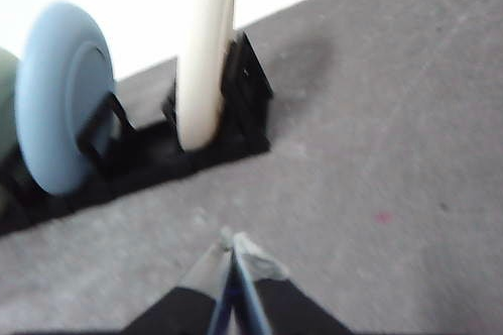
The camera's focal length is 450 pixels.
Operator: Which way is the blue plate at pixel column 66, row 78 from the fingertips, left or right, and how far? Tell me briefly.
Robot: Something like 15.1cm to the left.
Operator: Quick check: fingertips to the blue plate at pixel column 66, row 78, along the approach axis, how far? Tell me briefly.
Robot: About 29.5cm along the axis.
